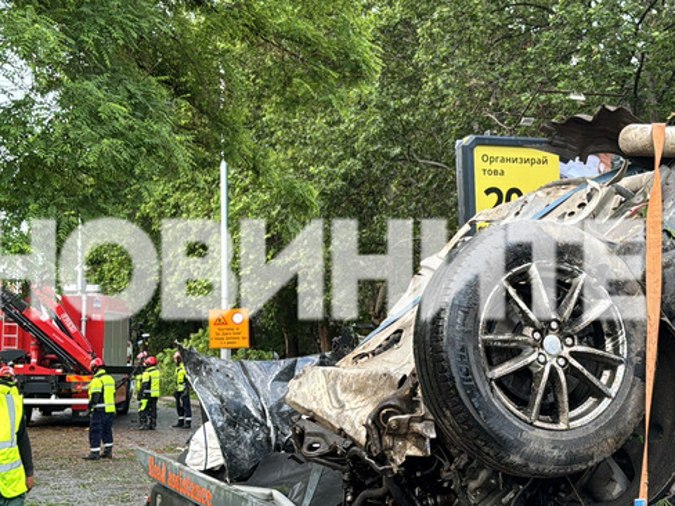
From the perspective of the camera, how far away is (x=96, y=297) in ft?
75.4

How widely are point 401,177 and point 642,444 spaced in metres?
18.7

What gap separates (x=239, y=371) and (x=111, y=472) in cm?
903

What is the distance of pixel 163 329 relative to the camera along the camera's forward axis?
39878 mm

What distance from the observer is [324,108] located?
1887 cm

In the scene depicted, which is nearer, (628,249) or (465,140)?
(628,249)

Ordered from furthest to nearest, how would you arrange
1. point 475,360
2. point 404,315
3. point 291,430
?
1. point 291,430
2. point 404,315
3. point 475,360

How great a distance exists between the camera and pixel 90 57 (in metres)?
10.1

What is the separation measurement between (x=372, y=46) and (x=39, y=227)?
7200 millimetres

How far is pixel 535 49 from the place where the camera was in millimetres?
17216

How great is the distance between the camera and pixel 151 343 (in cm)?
4081

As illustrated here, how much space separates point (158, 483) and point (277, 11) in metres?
8.53

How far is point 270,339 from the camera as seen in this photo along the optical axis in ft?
114

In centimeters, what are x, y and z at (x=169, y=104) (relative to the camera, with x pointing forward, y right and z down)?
(1117, -172, -152)

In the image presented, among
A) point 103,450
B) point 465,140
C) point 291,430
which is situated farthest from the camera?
point 103,450

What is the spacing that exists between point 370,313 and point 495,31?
378 inches

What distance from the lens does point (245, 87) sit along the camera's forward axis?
14496mm

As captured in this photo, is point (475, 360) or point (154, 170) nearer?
point (475, 360)

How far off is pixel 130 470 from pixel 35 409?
683 centimetres

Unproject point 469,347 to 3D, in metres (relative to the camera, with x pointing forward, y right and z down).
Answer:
(3.30, 0.41, 0.29)

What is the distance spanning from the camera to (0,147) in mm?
9403

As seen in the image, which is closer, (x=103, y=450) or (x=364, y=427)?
(x=364, y=427)

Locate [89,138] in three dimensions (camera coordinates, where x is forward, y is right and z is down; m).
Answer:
(9.35, -2.12, -0.97)
